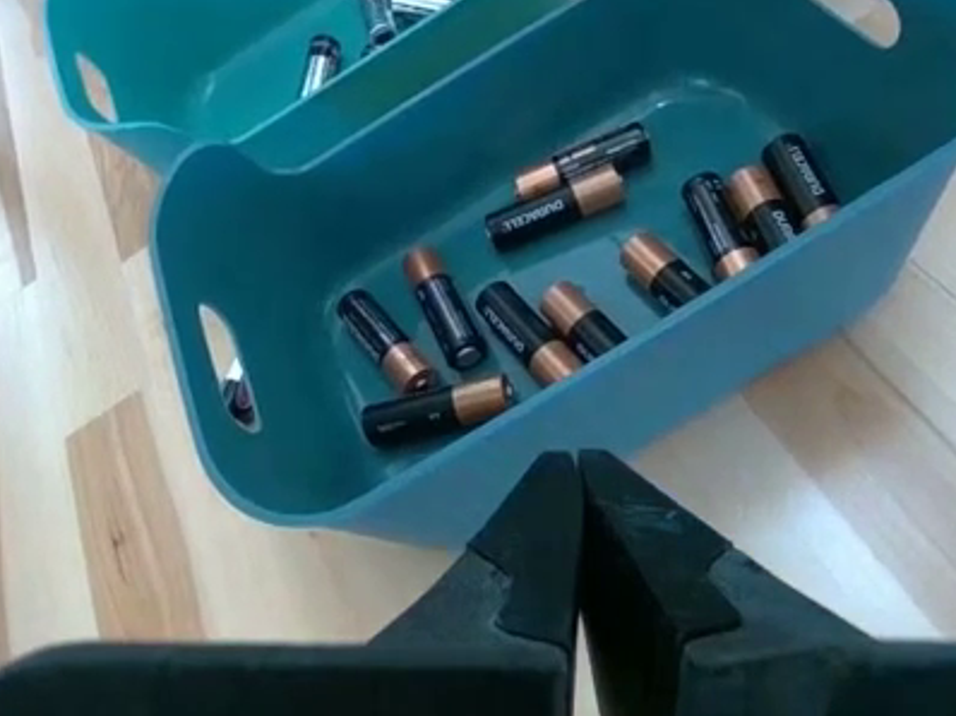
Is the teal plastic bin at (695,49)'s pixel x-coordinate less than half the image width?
No.
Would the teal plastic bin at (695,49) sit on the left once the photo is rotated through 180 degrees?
Yes.
